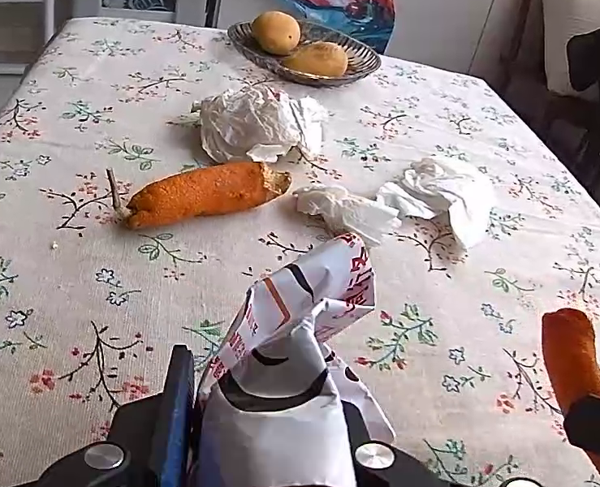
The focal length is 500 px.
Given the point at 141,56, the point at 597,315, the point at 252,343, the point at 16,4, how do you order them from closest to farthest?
1. the point at 252,343
2. the point at 597,315
3. the point at 141,56
4. the point at 16,4

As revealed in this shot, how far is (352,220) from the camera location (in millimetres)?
277

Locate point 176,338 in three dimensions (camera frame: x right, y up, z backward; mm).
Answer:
(-50, -39, -200)

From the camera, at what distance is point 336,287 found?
0.408 ft

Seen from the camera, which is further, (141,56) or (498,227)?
(141,56)

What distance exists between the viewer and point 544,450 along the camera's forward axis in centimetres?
19.6

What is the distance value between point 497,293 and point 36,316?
0.243 meters

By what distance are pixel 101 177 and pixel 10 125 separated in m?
0.085

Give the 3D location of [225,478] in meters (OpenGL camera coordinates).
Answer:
(-0.011, -0.039, -0.077)

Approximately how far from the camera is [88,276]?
0.212 meters

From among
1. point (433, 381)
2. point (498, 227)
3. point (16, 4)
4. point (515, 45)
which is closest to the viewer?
point (433, 381)

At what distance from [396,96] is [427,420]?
0.352m

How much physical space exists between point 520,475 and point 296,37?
43.0 centimetres

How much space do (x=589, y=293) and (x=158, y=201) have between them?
28.0 cm

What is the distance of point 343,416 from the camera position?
9.3cm

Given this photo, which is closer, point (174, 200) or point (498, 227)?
point (174, 200)

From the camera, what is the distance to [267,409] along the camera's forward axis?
0.288 ft

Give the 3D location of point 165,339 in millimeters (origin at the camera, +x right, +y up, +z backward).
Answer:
(-55, -40, -198)

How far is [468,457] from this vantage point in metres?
0.187

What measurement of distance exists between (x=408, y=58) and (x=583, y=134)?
56.5cm

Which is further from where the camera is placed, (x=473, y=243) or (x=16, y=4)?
(x=16, y=4)

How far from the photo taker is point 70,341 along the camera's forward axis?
0.184m

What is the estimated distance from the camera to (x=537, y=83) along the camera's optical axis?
4.147 ft
